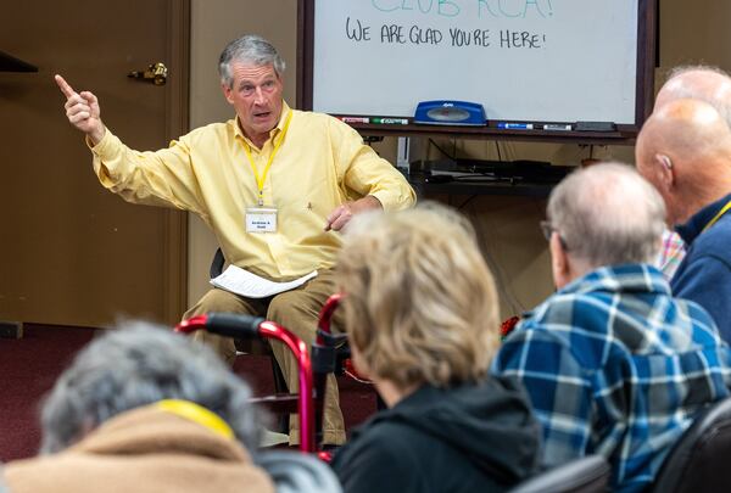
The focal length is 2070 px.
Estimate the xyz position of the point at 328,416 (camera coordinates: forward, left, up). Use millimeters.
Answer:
(5955, 107, -491)

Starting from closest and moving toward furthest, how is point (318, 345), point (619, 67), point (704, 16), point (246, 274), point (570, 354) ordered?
point (570, 354), point (318, 345), point (246, 274), point (619, 67), point (704, 16)

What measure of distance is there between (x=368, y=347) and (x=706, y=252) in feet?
4.57

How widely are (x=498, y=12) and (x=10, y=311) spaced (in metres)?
3.58

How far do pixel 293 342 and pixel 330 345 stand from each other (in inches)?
14.4

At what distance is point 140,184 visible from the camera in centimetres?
628

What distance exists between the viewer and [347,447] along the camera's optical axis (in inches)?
102

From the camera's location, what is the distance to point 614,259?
3.11 meters

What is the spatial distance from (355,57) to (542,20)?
0.70 m

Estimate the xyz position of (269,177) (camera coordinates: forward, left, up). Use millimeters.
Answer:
(6409, 297, 215)

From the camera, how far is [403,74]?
766 cm

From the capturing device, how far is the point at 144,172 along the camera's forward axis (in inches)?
248

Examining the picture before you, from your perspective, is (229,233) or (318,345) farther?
(229,233)

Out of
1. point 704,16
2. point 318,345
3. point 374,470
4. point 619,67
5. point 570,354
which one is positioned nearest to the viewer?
point 374,470

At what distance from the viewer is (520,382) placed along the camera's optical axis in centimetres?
296

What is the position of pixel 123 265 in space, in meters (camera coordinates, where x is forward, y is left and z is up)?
(9.85, 1.15, -0.09)

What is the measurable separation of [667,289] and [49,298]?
7.22 m

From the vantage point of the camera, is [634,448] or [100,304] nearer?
[634,448]

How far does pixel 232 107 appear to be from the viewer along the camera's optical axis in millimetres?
9344

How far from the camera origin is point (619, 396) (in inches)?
118

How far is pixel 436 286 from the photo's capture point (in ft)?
8.21

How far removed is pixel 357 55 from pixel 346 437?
1.72 metres

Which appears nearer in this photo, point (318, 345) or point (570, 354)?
point (570, 354)
